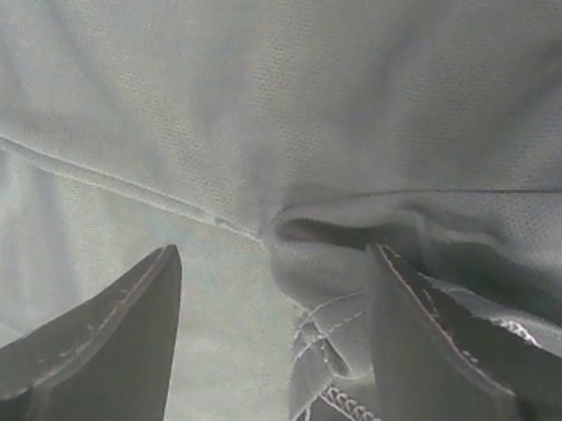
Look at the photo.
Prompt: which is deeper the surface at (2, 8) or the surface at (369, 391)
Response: The surface at (2, 8) is the farther one.

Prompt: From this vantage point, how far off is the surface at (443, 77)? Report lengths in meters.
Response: Looks like 0.150 m.

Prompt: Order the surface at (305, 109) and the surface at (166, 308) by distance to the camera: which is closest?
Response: The surface at (166, 308) is closer.

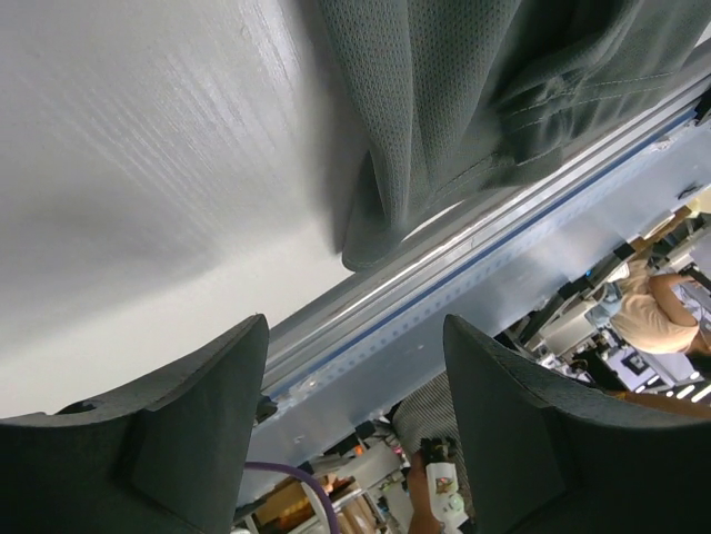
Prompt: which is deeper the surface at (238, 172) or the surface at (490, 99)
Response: The surface at (490, 99) is the farther one.

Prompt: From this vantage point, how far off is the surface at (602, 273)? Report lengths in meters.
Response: Looks like 0.806 m.

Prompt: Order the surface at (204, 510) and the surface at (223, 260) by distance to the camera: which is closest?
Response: The surface at (204, 510) is closer.

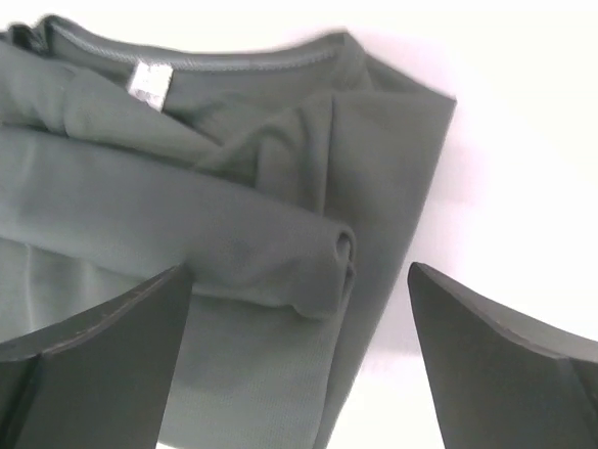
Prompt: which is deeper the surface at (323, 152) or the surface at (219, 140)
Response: The surface at (219, 140) is the farther one.

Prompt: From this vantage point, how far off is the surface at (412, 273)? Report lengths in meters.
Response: Looks like 0.149 m.

